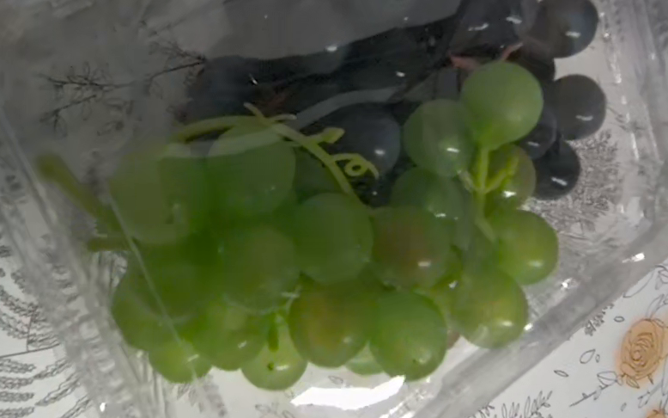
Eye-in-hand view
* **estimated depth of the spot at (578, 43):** 18.1 cm
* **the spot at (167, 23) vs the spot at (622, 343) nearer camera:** The spot at (167, 23)
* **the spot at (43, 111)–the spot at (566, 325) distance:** 22.0 cm
